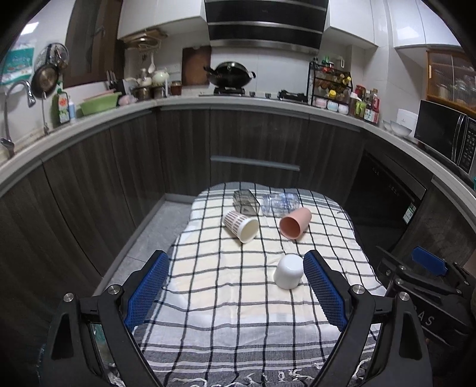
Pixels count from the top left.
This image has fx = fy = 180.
Tell me which is wider in reality: the white patterned cup located at [240, 225] or the wok.
The wok.
The wok doesn't move, so does the checked cloth located at [226, 298] have to travel farther from the camera or closer to the camera to get to it?
Farther.
Using the wrist camera's axes, express the position of the wok located at [231, 74] relative to the white patterned cup located at [240, 225] as left/right, up/down and forward/back distances.
Left: 1.8 inches, up: 35.2 inches, forward: 20.0 inches.
Destination is the pink cup located at [294, 223]. Moving the checked cloth located at [226, 298] there: closer to the camera or farther from the camera?
Farther.
Answer down or up: on screen, which way is the wok from the checked cloth located at [226, 298]?
Up.
